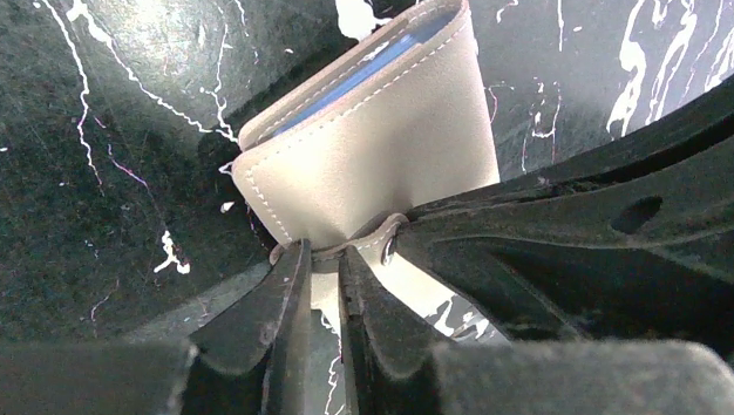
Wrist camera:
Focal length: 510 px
Query: Find the depth of the surface at (131, 155). Measure in centimetres. Just the number.
Result: 11.2
Query: Compare the surface at (721, 334) with the surface at (299, 47): which one is closer to the camera?
Result: surface at (721, 334)
Query: Depth-wise, which is further back, the surface at (704, 96) or the surface at (274, 389)?
Result: surface at (704, 96)
Query: Find the depth of the surface at (90, 388). Measure in centimetres. Just the number.
Result: 3.1
Query: how far away is the surface at (347, 97) from the camera in this shot
Measure in centimetres. Just the number.
Result: 12.4
Query: In the actual world, the surface at (131, 155) is how far from the surface at (90, 388)? Measure in centimetres. Just the number.
Result: 9.2
Query: Estimate, in the real 3D scene, the distance from the surface at (299, 47) to the surface at (347, 97). Measure in centimetres. Just the number.
Result: 1.8
